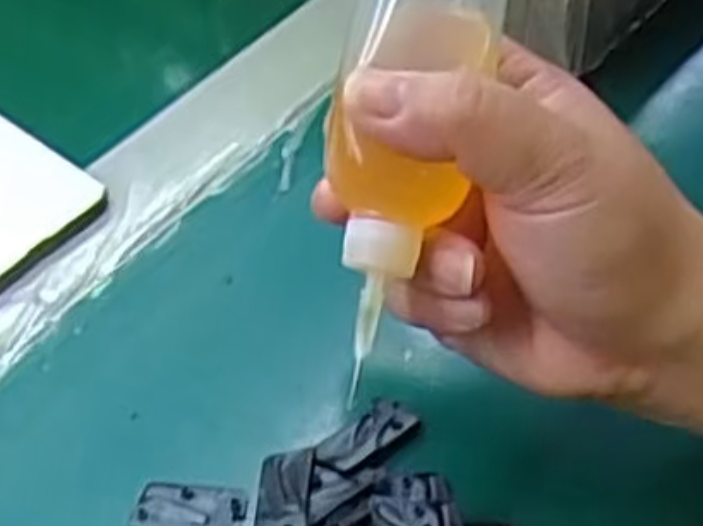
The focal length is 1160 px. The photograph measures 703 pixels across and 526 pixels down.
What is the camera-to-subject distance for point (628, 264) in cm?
29.3

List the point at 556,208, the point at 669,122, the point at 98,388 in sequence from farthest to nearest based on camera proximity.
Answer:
the point at 669,122
the point at 98,388
the point at 556,208

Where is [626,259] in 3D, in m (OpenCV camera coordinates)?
(0.070, -0.001, 0.293)

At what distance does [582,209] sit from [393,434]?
11.8 centimetres

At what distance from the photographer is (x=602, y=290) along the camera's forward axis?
11.65 inches

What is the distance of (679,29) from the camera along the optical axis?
0.503m

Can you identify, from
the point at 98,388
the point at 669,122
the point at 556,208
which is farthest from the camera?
the point at 669,122

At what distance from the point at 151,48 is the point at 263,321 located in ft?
1.074

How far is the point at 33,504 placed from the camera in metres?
0.362

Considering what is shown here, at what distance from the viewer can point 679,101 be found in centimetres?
48.5

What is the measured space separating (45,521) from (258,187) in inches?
5.73

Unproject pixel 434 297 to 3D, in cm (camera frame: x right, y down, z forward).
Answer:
(2.3, 0.9, 31.3)

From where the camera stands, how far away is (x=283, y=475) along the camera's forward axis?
1.193 ft

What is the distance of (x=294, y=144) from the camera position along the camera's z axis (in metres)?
0.453

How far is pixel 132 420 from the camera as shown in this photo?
0.383m

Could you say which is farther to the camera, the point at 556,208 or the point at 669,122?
the point at 669,122

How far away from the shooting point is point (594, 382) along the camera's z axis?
1.060 ft

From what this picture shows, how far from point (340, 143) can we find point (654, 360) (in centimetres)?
10.4

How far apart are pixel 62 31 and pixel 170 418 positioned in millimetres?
412

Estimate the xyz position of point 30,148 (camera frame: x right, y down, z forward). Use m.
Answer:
(-0.121, -0.043, 0.449)

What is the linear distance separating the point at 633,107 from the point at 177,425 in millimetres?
232

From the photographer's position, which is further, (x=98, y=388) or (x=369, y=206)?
(x=98, y=388)
